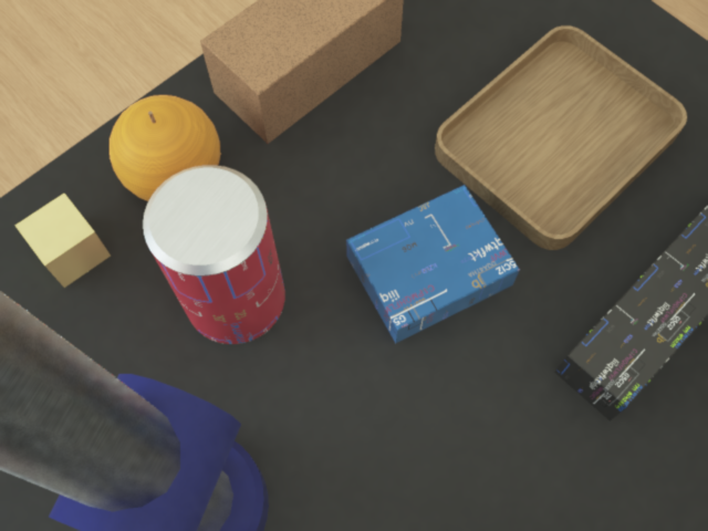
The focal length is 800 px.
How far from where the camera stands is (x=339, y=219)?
1.840ft

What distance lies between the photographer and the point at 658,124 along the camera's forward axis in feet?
1.926

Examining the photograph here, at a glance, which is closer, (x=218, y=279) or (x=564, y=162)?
(x=218, y=279)

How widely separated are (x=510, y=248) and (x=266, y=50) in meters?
0.214

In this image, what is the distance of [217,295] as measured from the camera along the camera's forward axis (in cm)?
44.3

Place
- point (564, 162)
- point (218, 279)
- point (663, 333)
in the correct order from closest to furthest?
point (218, 279) → point (663, 333) → point (564, 162)

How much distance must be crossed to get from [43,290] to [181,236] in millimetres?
172

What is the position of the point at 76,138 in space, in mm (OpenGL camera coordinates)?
(-573, 262, -1663)

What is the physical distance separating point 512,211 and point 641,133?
4.86 inches

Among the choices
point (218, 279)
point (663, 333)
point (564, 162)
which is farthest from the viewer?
point (564, 162)

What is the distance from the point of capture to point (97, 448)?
0.279 metres

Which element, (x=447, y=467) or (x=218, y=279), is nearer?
(x=218, y=279)

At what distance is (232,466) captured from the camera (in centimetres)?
45.8

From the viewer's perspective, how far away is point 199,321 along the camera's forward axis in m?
0.491

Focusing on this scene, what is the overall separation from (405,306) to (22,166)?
1.355 m

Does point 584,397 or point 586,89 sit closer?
point 584,397

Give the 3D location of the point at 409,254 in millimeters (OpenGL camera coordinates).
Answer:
(36, 7, -519)

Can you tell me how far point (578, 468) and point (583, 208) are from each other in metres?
0.179

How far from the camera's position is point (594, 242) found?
55.2cm

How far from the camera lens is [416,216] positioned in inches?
20.88

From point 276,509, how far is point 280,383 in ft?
0.255

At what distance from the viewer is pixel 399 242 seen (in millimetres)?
523

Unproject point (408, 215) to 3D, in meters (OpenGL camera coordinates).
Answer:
(0.036, 0.033, -0.531)
